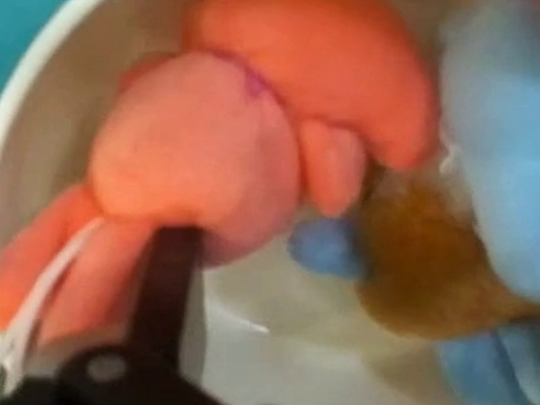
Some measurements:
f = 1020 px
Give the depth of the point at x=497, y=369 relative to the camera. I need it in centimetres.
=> 19
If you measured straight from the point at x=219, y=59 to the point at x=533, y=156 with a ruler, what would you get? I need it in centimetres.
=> 5
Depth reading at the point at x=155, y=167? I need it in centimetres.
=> 15
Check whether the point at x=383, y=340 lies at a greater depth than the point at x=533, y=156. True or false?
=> True.
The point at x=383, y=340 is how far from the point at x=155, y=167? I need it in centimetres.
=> 8
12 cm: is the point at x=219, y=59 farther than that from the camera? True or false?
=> True.
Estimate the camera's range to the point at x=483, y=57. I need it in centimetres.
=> 16
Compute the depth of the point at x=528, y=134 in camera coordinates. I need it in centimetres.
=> 16
